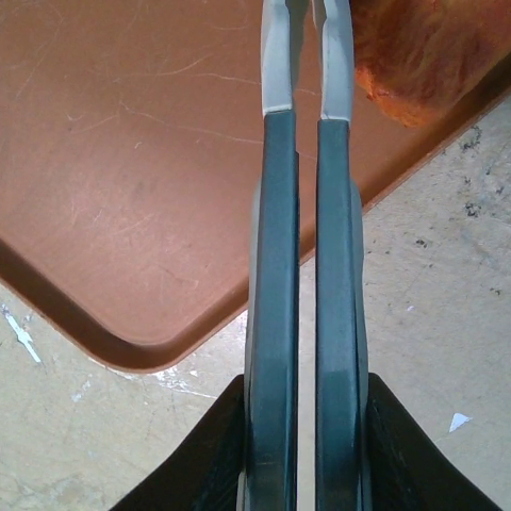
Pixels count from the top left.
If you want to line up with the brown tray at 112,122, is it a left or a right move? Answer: Left.
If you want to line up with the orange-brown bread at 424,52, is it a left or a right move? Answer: Right.
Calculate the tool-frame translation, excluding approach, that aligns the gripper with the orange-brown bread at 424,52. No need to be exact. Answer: 4 cm right, 7 cm up.
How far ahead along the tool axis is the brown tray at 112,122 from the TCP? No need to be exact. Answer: 11 cm.
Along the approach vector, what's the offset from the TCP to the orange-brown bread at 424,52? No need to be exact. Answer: 8 cm.
